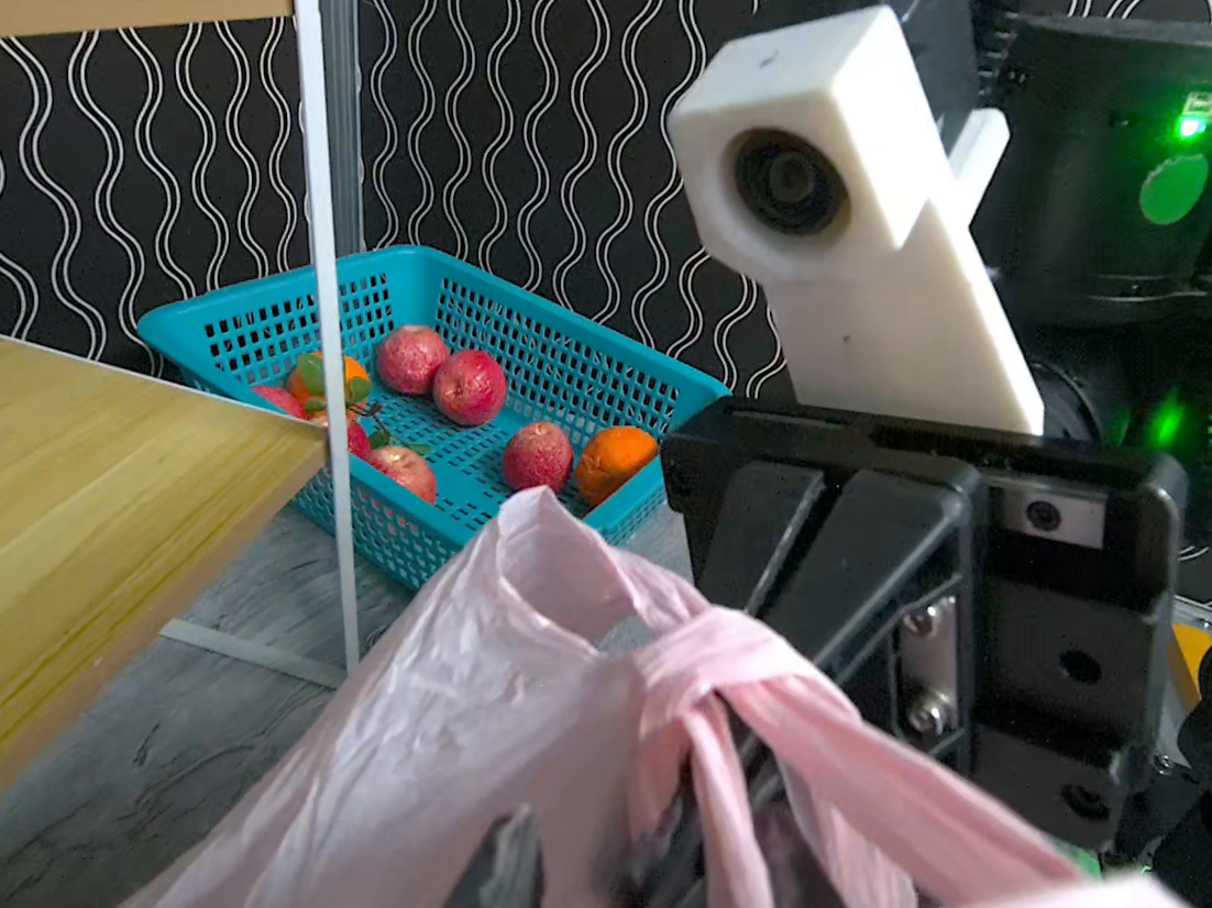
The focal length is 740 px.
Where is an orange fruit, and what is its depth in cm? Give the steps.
Pixel: (618, 451)
Edge pixels: (576, 489), (642, 431)
Size in pixels = sqrt((642 - 576)^2 + (489 - 431)^2) = 88 px
True size ≈ 6.5 cm
Distance from the camera = focal length * true size / size in pixels = 740 * 6.5 / 88 = 54.7 cm
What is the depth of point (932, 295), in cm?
12.6
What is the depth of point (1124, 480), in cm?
12.5
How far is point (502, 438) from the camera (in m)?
0.638
